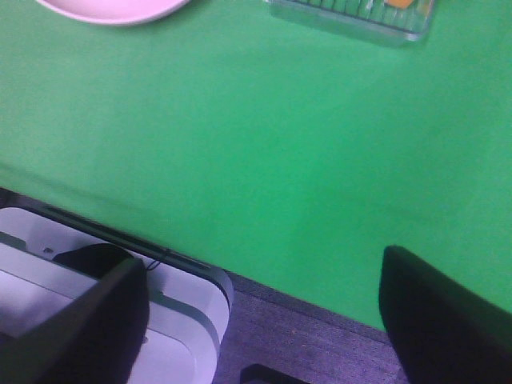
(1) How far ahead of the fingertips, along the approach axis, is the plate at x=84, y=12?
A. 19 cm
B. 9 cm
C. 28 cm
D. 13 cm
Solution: C.
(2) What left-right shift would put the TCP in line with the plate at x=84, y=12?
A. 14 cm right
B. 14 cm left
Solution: B.
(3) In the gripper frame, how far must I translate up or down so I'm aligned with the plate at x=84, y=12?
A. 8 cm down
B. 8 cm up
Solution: B.
